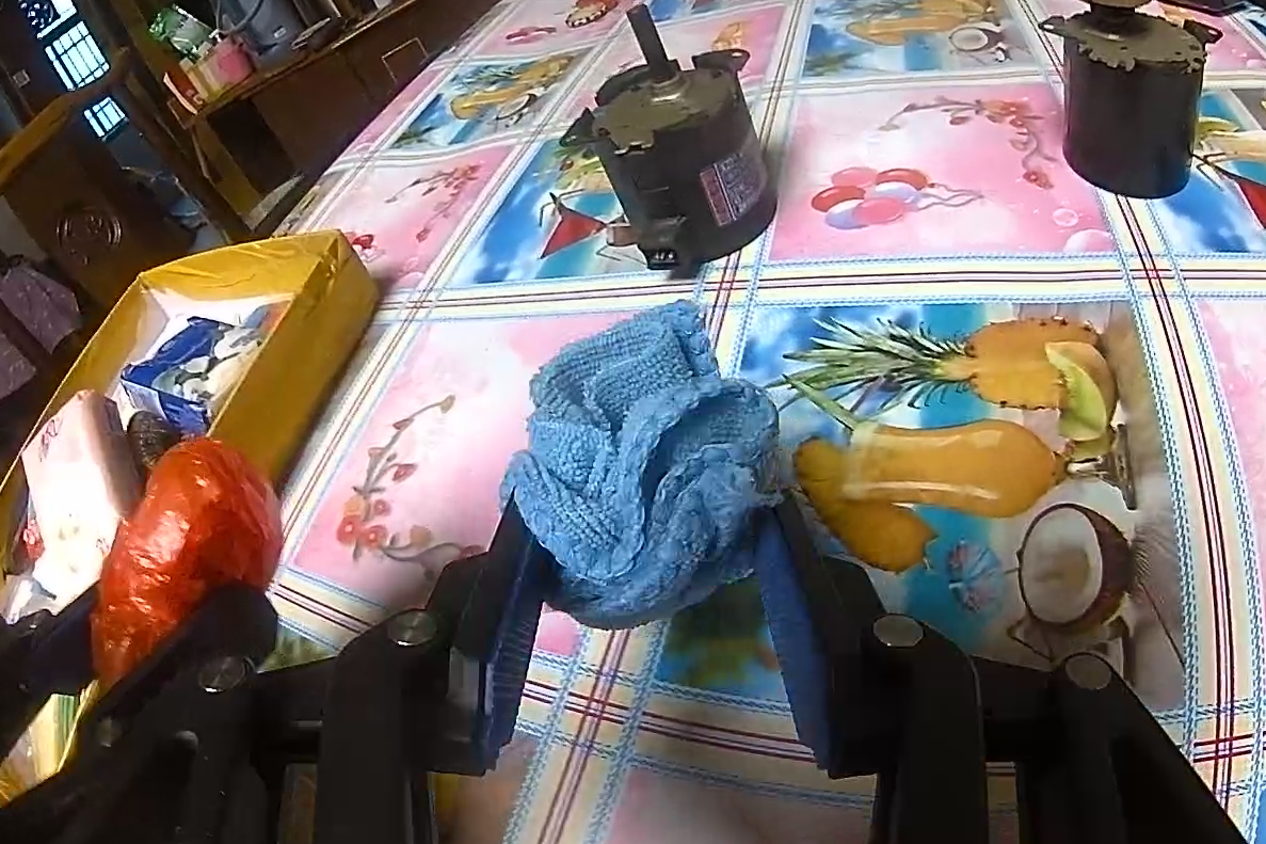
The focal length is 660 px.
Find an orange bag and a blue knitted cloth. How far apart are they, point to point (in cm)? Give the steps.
Orange bag: pixel (204, 527), depth: about 10.5 cm
Blue knitted cloth: pixel (636, 479), depth: about 10.3 cm
Difference in the image plane: about 8.8 cm
Depth difference = 10.5 - 10.3 = 0.2 cm
Straight-line distance = sqrt(difference in the image plane^2 + depth difference^2) = sqrt(8.8^2 + 0.2^2) = 8.8 cm
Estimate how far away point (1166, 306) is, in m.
0.161
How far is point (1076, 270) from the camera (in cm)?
18.5
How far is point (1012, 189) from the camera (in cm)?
22.0
